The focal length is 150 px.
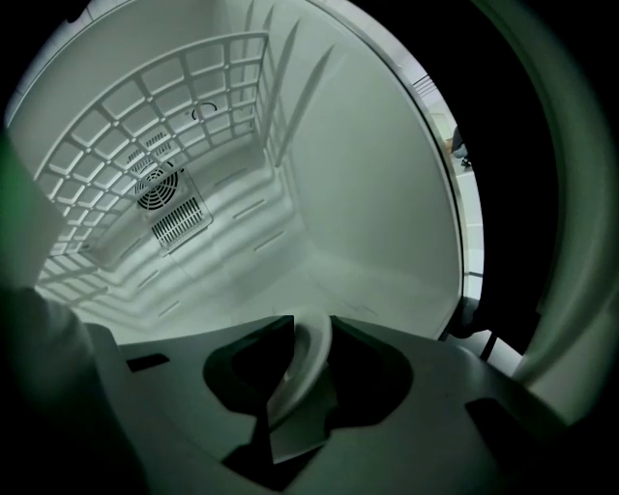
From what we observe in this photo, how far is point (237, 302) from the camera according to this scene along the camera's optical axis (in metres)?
0.21

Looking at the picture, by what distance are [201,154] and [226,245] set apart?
0.455ft

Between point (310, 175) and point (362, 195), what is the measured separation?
0.06m

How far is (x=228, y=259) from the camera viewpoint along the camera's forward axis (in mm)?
206

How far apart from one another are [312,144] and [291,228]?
141 mm

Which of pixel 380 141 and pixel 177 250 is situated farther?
pixel 177 250

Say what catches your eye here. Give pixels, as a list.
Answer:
- plate (308, 363)

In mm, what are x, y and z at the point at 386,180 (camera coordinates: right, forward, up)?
(45, 76, 37)

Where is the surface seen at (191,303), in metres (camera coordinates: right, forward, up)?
(-0.187, 0.188, -0.094)

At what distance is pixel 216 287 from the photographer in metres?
0.20

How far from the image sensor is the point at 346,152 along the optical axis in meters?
0.09

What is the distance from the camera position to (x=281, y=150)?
0.15 meters

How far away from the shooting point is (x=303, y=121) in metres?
0.10

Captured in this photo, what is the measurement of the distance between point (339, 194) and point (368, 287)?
9.4 cm

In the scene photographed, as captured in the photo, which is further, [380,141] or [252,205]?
[252,205]

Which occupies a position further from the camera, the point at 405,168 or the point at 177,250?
the point at 177,250

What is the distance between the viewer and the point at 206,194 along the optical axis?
18.6 centimetres

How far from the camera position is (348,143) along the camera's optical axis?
0.266 feet
